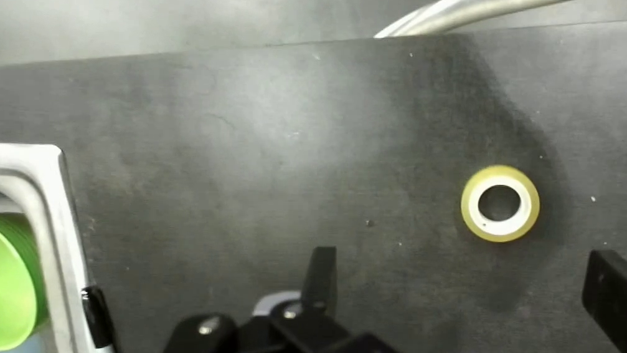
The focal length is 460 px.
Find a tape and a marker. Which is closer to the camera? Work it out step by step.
Tape: at (500, 230), depth ~ 28.2 cm
Marker: at (107, 352), depth ~ 36.2 cm
Compare the depths: 28.2 < 36.2
Answer: tape
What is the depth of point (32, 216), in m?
0.354
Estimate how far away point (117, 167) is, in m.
0.339
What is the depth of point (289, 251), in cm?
32.5
